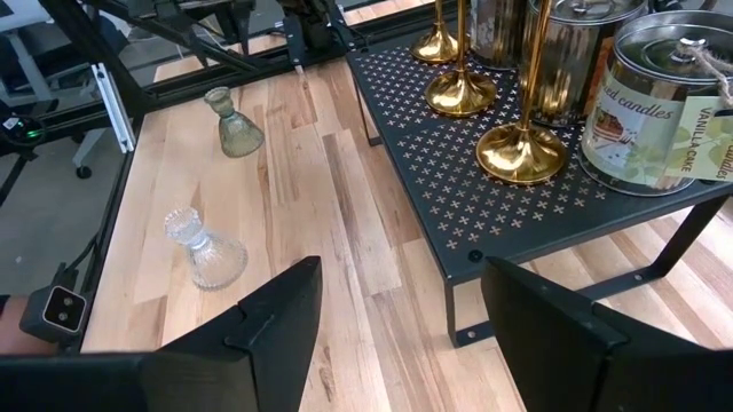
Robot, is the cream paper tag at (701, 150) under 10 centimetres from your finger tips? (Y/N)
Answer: N.
